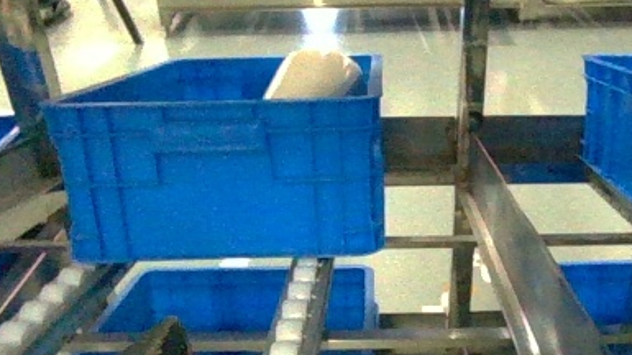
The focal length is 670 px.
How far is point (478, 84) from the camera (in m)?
1.00
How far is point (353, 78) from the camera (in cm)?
88.2
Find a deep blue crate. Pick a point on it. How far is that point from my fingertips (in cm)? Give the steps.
Where the fingertips would meet: at (469, 346), depth: about 10.0 cm
Deep blue crate: at (214, 158), depth: about 62.7 cm
Forward = object depth - fingertip depth = 62.7 - 10.0 = 52.7 cm
Right of the fingertips: about -19.4 cm
Down from the fingertips: about -5.7 cm
Distance = sqrt(forward^2 + right^2 + down^2) = sqrt(52.7^2 + (-19.4)^2 + (-5.7)^2) = 56.4 cm
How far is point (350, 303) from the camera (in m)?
1.16
